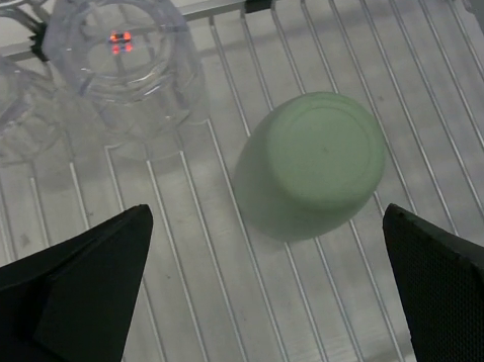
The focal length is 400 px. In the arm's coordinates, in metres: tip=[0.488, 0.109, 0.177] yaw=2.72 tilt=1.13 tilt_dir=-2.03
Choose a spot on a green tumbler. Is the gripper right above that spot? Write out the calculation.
Green tumbler: pixel (311, 165)
Where the gripper would land: (249, 236)
Error right in the image ≈ 0.021 m
Error up in the image ≈ 0.020 m
Image right, in the arm's axes = (cos(yaw), sin(yaw)) = (cos(2.72), sin(2.72)) = (-0.912, 0.409)
Image up, in the arm's axes = (-sin(yaw), cos(yaw)) = (-0.409, -0.912)
Move = error right * image right + error up * image up = 0.021 * (-0.912, 0.409) + 0.020 * (-0.409, -0.912) = (-0.027, -0.010) m
Target = tip + move = (0.488, 0.109) + (-0.027, -0.010) = (0.461, 0.099) m
Length of the move = sqrt((-0.027)^2 + (-0.010)^2) = 0.029 m
Lined up (within 0.02 m)? 0.029 >= 0.02, so no
